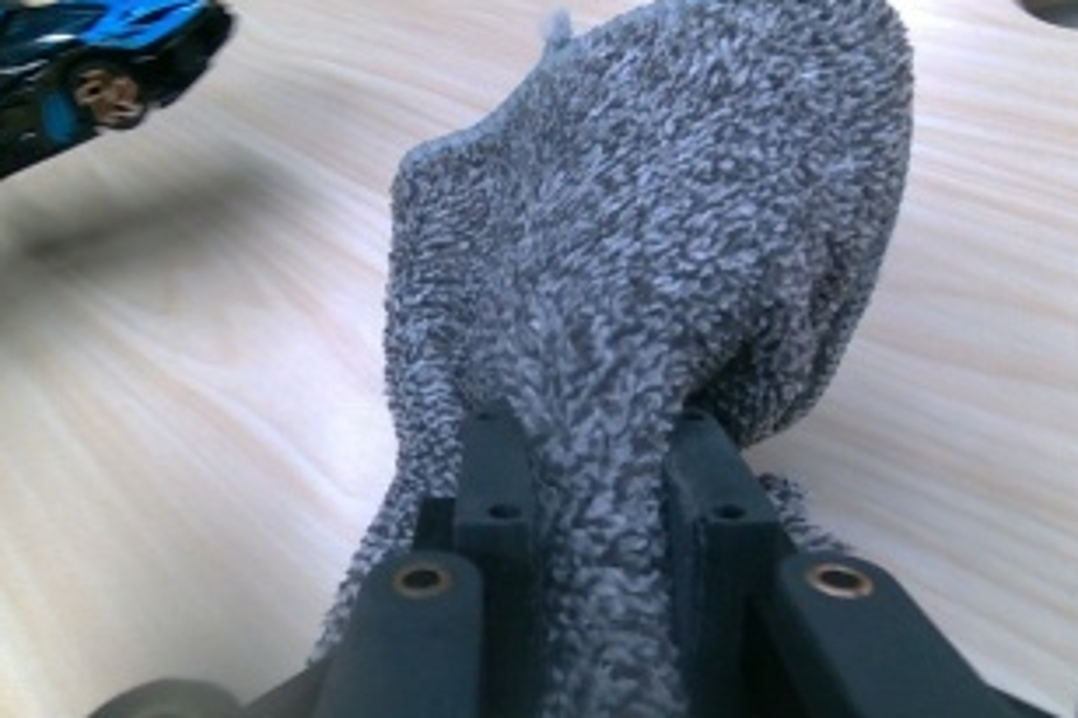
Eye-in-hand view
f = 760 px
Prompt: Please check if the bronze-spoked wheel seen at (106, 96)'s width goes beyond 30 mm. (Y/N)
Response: N.

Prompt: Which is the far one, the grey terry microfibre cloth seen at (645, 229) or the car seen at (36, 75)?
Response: The car is further away.

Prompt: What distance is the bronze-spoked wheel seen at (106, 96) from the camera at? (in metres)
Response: It's 0.225 m away.

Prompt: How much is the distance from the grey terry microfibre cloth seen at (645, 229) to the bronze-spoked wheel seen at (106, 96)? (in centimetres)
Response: Best guess: 20.4 cm.

